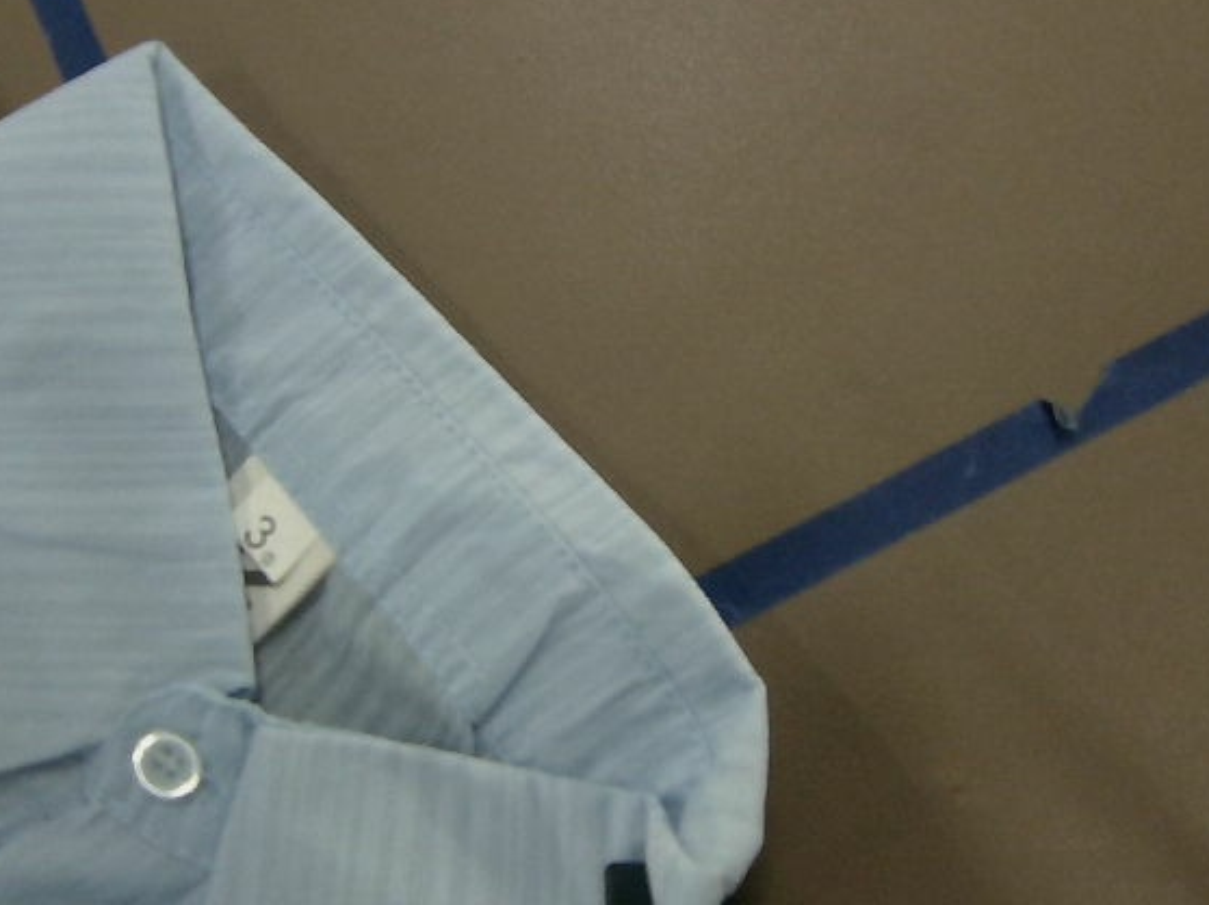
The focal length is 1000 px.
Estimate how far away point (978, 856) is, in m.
0.153
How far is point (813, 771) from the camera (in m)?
0.159
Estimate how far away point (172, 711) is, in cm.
16.2
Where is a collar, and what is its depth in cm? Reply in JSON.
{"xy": [85, 574], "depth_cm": 17.0}
